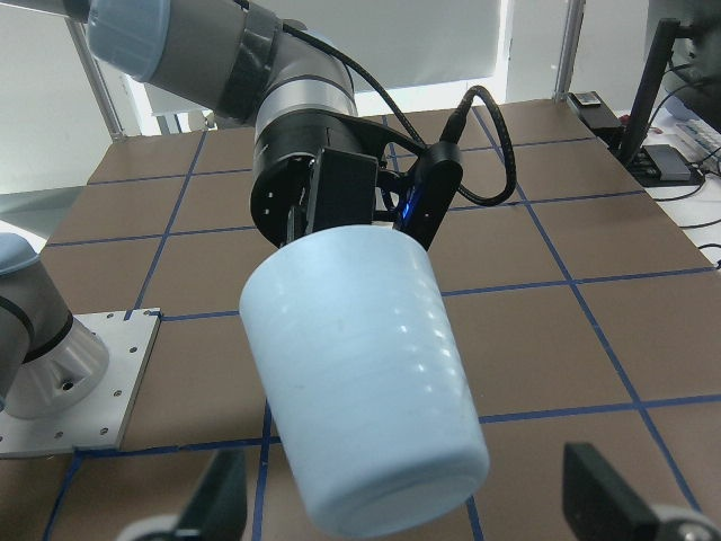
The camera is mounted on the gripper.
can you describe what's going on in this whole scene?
a grey robot arm with a black gripper reaches in from the top and holds a pale, cup-like object over a brown surface marked with a grid of blue lines. another robot part sits on a metal plate at the left, and there's some black equipment with cables at the right. two blurry dark fingers show at the bottom of the view.
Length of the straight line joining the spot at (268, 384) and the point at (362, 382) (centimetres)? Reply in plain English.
The real-world distance between the spot at (268, 384) and the point at (362, 382) is approximately 4.2 centimetres.
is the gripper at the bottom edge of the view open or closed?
it's open, with its two dark fingers spread wide apart.
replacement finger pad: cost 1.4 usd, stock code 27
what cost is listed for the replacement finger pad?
the listed cost is 1.4 usd.
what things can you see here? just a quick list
a robot arm with a black gripper, a white cup-like object, a brown surface with blue grid lines, a metal base plate, black cables and some dark equipment on the right.
